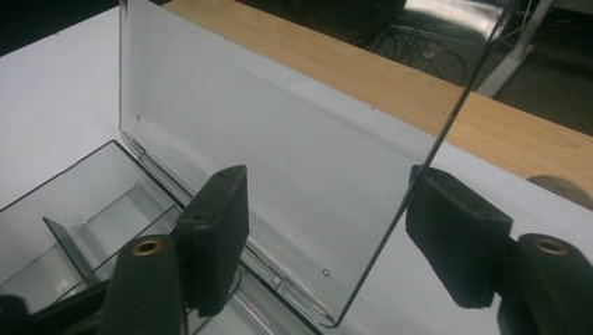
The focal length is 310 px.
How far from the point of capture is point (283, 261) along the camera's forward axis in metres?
0.146

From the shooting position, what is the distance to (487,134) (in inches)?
10.44

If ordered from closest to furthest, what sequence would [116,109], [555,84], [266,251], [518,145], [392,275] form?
[266,251], [392,275], [518,145], [116,109], [555,84]

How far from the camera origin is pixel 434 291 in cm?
17.3

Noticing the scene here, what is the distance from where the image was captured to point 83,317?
0.056 m

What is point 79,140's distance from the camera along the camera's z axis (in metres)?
0.269

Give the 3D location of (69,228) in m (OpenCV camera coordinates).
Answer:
(-0.154, 0.041, 0.205)

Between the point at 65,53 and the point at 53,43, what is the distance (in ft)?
0.127

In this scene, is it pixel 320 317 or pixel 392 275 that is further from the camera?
pixel 392 275

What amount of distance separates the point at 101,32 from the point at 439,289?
0.470 metres

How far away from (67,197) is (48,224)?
0.061ft

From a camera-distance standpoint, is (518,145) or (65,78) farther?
(65,78)

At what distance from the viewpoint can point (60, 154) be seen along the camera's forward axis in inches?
10.25

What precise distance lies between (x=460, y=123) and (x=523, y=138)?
0.167 ft

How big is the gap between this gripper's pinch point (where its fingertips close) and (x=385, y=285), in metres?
0.100

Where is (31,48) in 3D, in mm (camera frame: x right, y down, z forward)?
(-333, -150, 380)

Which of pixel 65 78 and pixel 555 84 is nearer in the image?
pixel 65 78

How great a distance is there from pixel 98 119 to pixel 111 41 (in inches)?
5.97

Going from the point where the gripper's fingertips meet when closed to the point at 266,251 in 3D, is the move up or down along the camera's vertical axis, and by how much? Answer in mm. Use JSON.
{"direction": "down", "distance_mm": 35}

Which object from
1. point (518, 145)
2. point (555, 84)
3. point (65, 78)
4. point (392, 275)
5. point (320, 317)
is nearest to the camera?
point (320, 317)

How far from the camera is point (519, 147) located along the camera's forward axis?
0.255m

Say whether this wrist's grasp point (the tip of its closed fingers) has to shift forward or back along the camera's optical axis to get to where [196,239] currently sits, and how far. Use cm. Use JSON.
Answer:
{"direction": "back", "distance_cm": 4.7}

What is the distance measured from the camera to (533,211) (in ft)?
0.650

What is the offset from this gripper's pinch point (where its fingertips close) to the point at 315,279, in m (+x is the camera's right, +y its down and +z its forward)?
(0.000, 0.045, 0.026)

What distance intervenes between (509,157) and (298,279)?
21.5 centimetres

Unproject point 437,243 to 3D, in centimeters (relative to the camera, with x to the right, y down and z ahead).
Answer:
(4.0, 2.2, 8.5)

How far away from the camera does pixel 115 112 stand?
0.291 metres
